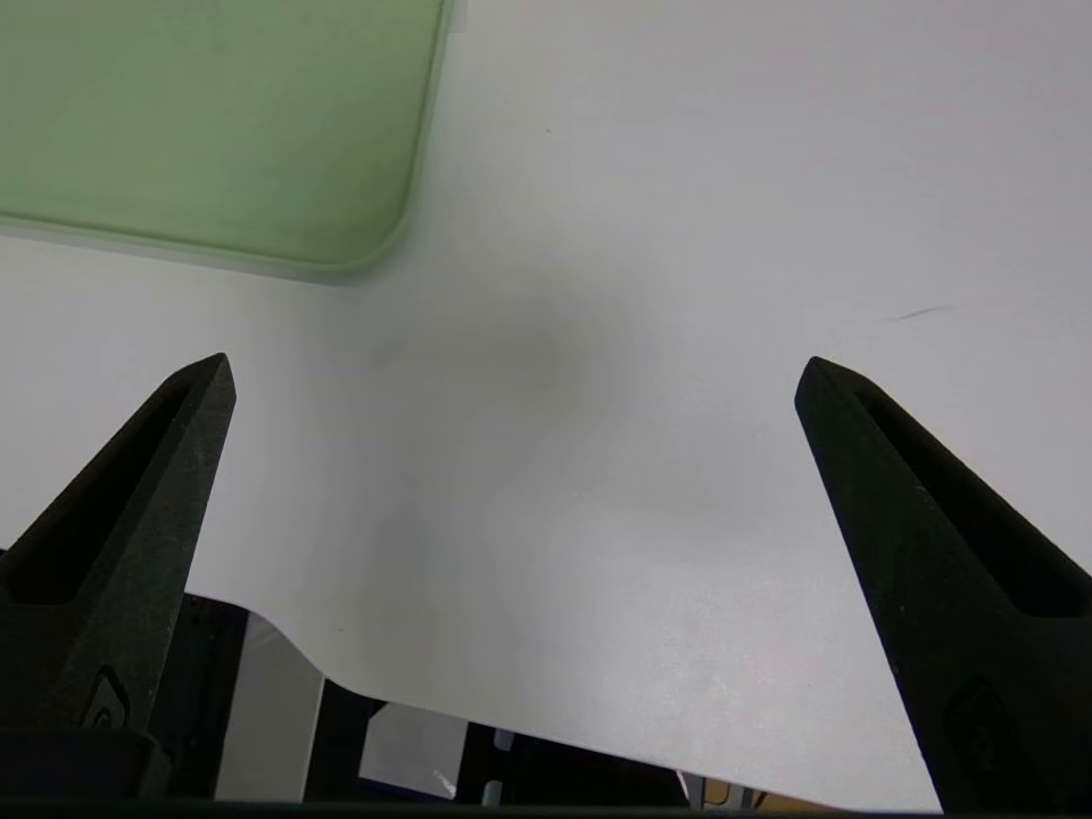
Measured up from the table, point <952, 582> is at 21.1 cm.
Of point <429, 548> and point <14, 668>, point <429, 548> is lower.
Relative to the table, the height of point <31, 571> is 22.7 cm.
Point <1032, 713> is 22.2 cm above the table.
